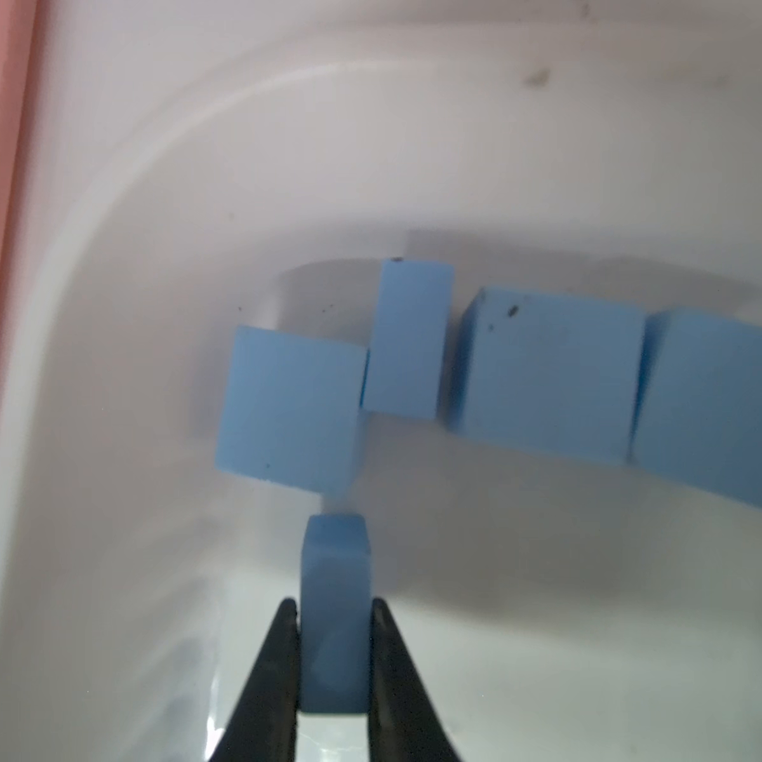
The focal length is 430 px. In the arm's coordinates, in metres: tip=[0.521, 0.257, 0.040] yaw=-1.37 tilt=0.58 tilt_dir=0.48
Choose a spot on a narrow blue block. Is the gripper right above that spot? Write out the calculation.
Narrow blue block: pixel (336, 567)
Where the gripper would land: (335, 620)
Gap right in the picture ≈ 0.002 m
Gap up in the picture ≈ 0.014 m
Picture right, in the arm's axes = (cos(yaw), sin(yaw)) = (cos(-1.37), sin(-1.37)) = (0.199, -0.980)
Picture up, in the arm's axes = (-sin(yaw), cos(yaw)) = (0.980, 0.199)
Move = gap right · picture right + gap up · picture up = 0.002 · (0.199, -0.980) + 0.014 · (0.980, 0.199) = (0.014, 0.001) m
Target = tip + move = (0.521, 0.257) + (0.014, 0.001) = (0.535, 0.258) m
Distance to move = √(0.014² + 0.001²) = 0.014 m
Lined up (within 0.02 m)? 0.014 < 0.02, so yes
